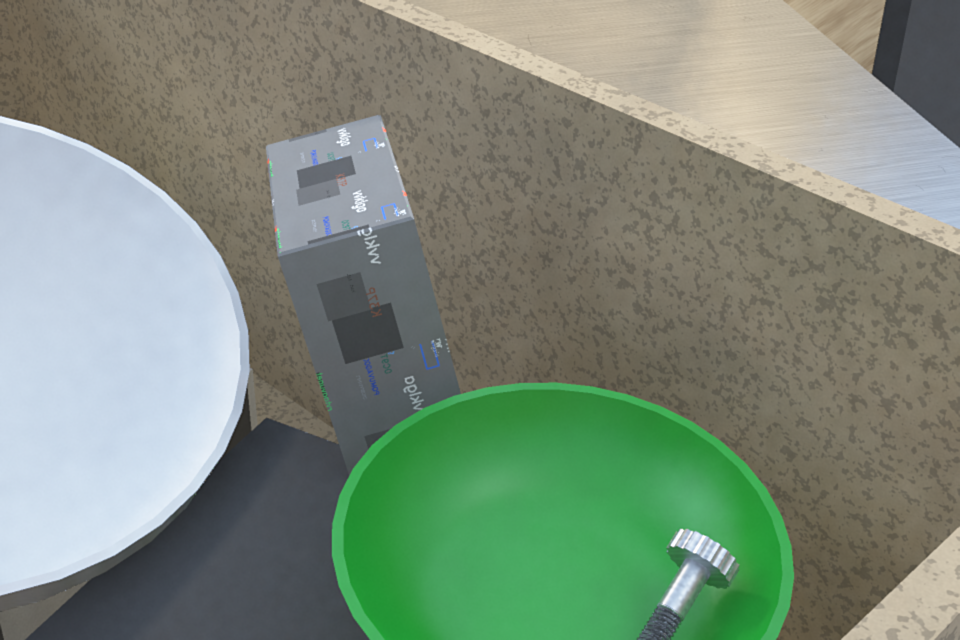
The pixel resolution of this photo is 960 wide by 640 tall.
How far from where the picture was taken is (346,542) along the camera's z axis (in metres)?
0.37

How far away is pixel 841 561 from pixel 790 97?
1.862ft

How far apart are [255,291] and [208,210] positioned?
44 mm

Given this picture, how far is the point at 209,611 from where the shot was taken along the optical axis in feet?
1.32

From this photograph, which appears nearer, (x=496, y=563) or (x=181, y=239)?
(x=496, y=563)

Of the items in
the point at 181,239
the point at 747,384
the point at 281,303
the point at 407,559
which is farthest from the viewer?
the point at 281,303

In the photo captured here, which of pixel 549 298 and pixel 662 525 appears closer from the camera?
pixel 662 525

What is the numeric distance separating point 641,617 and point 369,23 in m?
0.25

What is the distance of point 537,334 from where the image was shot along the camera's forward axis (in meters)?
0.52

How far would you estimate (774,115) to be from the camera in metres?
0.94

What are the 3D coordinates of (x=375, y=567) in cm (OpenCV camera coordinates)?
(-2.8, 6.6, 38.0)

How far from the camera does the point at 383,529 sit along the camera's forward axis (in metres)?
0.39

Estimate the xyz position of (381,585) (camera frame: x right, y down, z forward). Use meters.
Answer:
(-0.026, 0.071, 0.377)

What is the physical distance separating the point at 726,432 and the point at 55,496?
226 millimetres

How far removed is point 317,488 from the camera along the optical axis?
17.23 inches

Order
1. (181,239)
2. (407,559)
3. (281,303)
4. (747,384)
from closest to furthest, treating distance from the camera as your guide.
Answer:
(407,559) < (747,384) < (181,239) < (281,303)

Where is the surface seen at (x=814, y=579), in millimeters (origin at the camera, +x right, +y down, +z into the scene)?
(111, 86, 470)

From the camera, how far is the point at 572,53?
3.350 ft

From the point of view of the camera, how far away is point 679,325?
46.8cm

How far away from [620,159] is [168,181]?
0.29 meters

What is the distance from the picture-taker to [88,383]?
19.95 inches

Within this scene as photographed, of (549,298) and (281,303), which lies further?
(281,303)

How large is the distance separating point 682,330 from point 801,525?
7.5 centimetres
